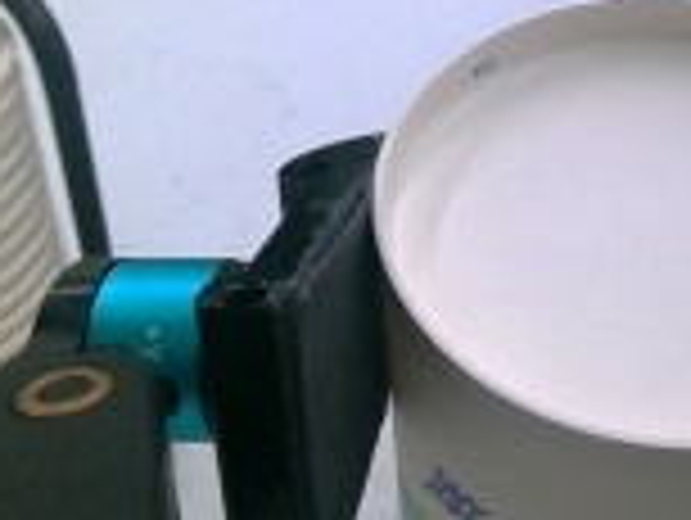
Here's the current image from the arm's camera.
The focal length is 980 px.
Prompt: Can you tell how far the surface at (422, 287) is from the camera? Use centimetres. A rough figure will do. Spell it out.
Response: nine centimetres

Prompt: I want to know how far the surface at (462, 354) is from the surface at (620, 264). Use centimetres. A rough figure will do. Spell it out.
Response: two centimetres

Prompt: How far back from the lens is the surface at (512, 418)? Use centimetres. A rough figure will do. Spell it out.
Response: eight centimetres

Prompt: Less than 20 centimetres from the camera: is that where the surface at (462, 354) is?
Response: yes

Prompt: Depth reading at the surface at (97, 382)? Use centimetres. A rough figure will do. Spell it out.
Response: eight centimetres

